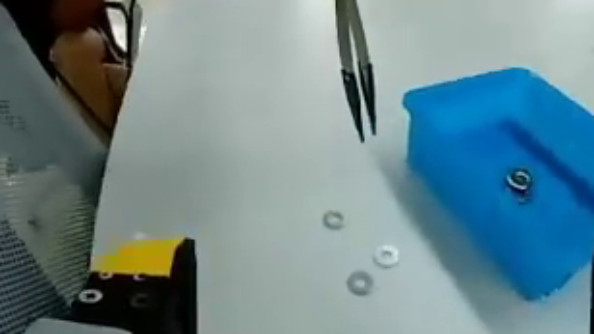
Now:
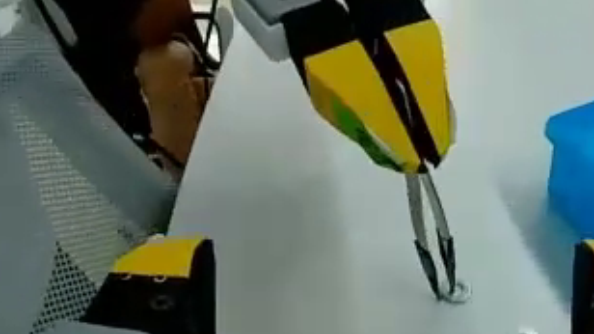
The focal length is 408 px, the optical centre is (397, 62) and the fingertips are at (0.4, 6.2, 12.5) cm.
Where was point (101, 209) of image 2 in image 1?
[45, 185]
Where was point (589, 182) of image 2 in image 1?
[441, 145]
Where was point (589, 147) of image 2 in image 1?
[442, 118]
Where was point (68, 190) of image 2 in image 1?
[16, 165]
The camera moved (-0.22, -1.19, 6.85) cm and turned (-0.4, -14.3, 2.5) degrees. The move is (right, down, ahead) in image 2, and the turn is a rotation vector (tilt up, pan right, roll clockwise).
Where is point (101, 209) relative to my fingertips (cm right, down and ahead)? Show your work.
Same point in image 1: (45, 185)
Lens distortion: too large to triangulate
Estimated depth ≈ 20.4 cm
Right of the camera ≈ -19.6 cm
Down from the camera ≈ 9.7 cm
From the fingertips = (right, down, depth) - fingertips = (-19.6, 9.7, 20.4) - (0.4, 6.2, 12.5) = (-20.0, 3.5, 7.9) cm
Is that point where the fingertips would close? no
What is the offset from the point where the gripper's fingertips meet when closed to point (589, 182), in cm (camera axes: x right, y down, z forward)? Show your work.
Same point in image 1: (441, 145)
Lens distortion: too large to triangulate
Estimated depth ≈ 17.7 cm
Right of the camera ≈ 9.3 cm
Down from the camera ≈ 5.8 cm
From the fingertips = (right, down, depth) - fingertips = (9.3, 5.8, 17.7) - (0.4, 6.2, 12.5) = (8.9, -0.4, 5.2) cm
Is that point where the fingertips would close? no
